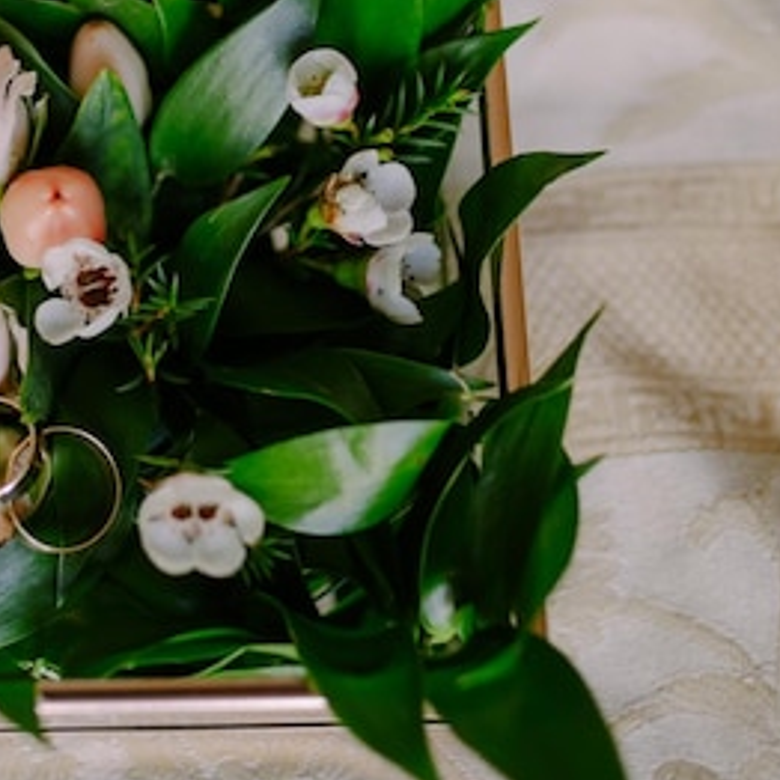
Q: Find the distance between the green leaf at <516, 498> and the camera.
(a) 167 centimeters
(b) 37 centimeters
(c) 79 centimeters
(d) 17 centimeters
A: b
